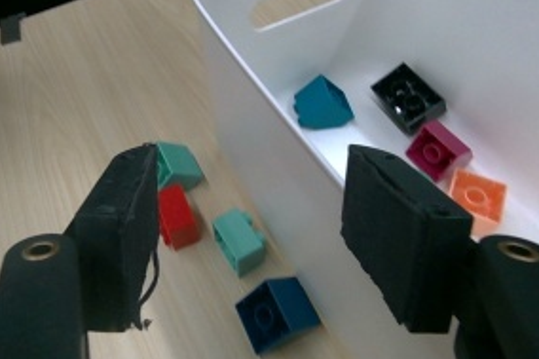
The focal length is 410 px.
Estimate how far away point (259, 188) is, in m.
0.25
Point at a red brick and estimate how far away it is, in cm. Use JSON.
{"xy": [179, 217], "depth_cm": 26.4}
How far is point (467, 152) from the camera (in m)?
0.27
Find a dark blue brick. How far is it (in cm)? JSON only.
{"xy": [278, 314], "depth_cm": 23.4}
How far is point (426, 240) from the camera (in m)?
0.07
